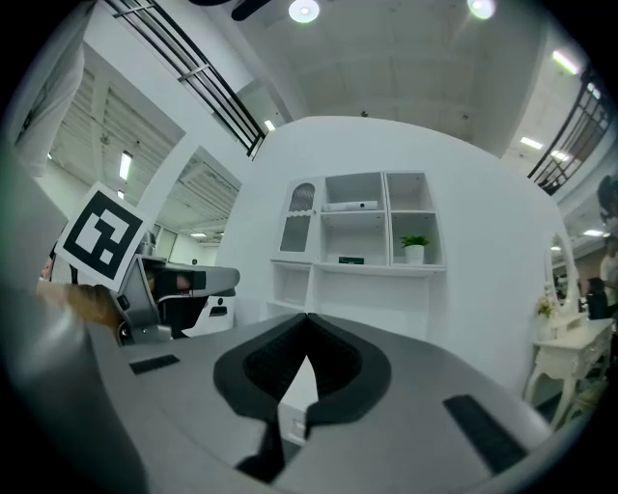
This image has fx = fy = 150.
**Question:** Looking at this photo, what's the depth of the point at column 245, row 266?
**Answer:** 128.5 centimetres

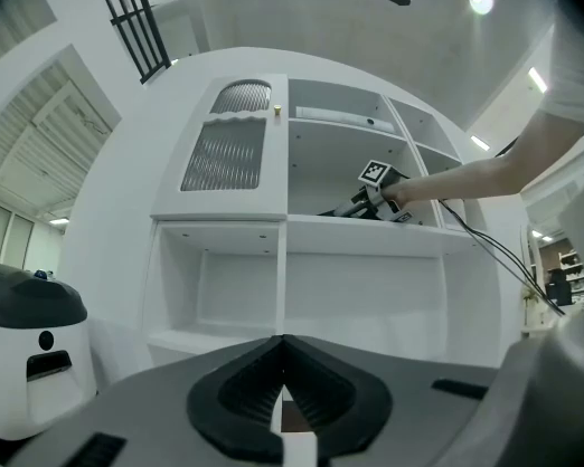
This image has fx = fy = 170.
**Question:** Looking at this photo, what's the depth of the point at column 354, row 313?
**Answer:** 48.7 centimetres

